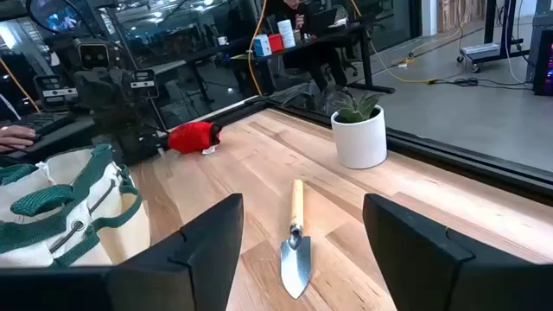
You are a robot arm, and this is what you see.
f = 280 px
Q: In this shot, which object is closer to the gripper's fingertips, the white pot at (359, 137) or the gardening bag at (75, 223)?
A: The gardening bag
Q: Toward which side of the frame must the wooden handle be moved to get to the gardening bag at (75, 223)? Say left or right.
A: Left
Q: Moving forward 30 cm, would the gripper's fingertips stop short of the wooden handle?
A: Nope
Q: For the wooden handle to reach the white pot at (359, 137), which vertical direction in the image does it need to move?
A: Up
